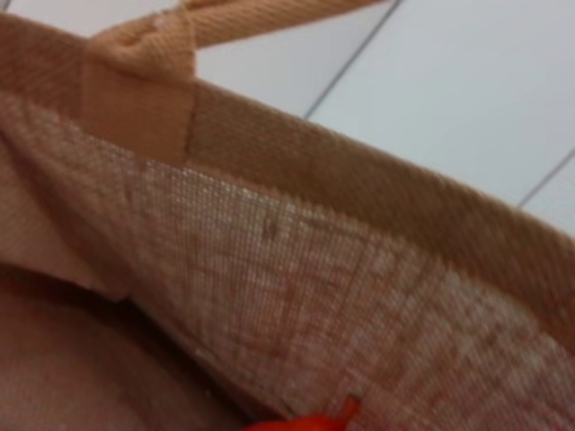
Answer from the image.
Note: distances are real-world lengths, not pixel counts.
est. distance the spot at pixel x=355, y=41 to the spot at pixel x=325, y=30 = 4.4 centimetres.
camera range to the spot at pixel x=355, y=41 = 72.1 centimetres.
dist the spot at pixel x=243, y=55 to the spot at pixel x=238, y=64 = 1.4 centimetres.
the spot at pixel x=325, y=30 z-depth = 70.4 centimetres.
